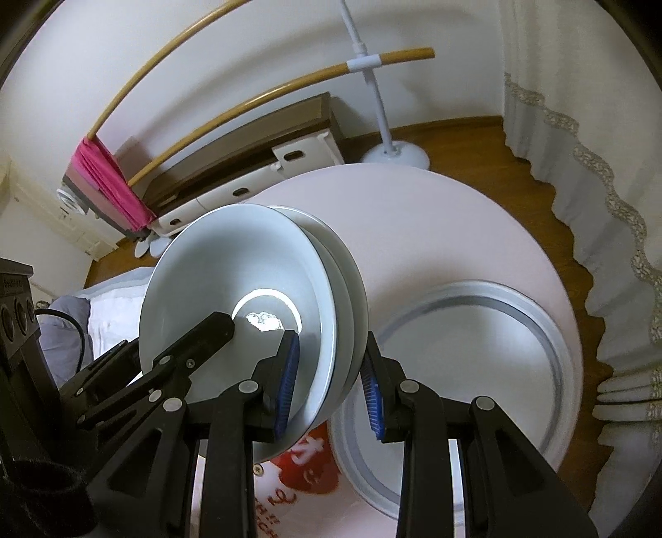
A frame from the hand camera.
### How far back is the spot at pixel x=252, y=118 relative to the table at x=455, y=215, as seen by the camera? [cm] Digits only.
102.1

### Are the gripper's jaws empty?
No, the jaws are holding a stack of pale bowls.

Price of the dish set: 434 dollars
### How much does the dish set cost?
434 dollars

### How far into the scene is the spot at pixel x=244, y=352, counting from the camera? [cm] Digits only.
14.5

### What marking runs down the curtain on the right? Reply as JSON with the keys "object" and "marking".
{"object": "curtain", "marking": "decorative patterned trim band"}

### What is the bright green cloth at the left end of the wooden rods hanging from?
The bright cloth hanging from the wooden rods is pink, not green.

